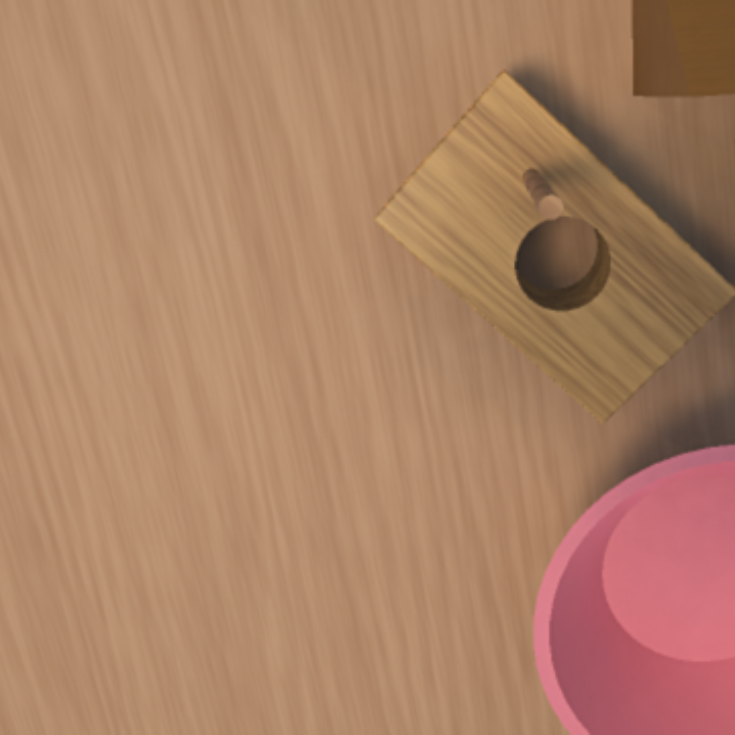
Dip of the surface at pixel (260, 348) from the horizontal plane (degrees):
0
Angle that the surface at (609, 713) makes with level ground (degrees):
62
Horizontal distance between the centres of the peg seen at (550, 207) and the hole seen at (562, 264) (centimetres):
2.1
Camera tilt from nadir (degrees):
17
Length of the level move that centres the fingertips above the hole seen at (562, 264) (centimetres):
2.5
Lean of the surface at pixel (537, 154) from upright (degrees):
90
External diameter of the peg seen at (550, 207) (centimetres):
0.4
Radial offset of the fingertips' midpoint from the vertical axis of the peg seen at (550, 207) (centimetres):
3.1
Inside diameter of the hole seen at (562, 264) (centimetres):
2.2
